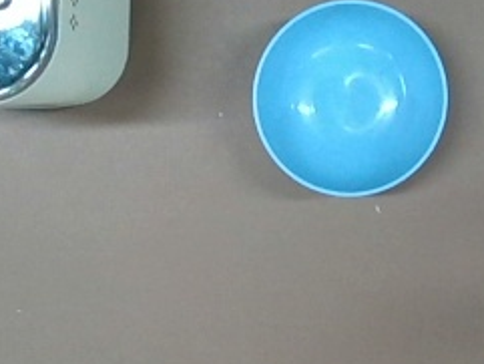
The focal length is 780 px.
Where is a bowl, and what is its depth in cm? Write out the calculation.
Pixel: (352, 79)
Opposite edges: (350, 1), (350, 196)
Apparent span = 196 - 1 = 195 px
True span ≈ 13.7 cm
Depth = focal length * true span / apparent span = 780 * 13.7 / 195 = 54.8 cm
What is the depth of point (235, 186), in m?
0.608
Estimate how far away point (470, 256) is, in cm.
61.1
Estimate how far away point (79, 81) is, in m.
0.494
